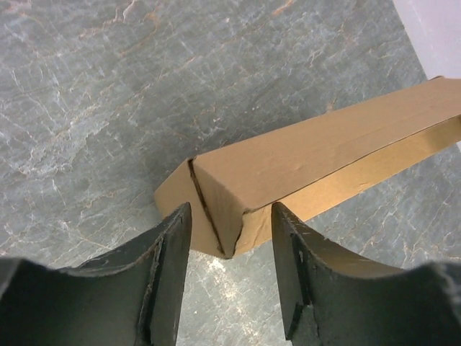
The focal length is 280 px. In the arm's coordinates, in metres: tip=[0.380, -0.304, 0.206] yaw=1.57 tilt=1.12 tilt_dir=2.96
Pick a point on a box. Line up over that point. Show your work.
Box: pixel (310, 165)
Going straight down, the gripper lands at: (228, 211)
Error right in the picture ≈ 0.051 m
Error up in the picture ≈ 0.028 m
Picture right, in the arm's axes = (cos(yaw), sin(yaw)) = (cos(1.57), sin(1.57)) = (0.001, 1.000)
Picture up, in the arm's axes = (-sin(yaw), cos(yaw)) = (-1.000, 0.001)
Move = error right · picture right + error up · picture up = 0.051 · (0.001, 1.000) + 0.028 · (-1.000, 0.001) = (-0.028, 0.051) m
New position = tip + move = (0.380, -0.304) + (-0.028, 0.051) = (0.352, -0.253) m
Distance to move = √((-0.028)² + 0.051²) = 0.058 m
Lined up before the move (within 0.02 m)? 0.058 ≥ 0.02, so no
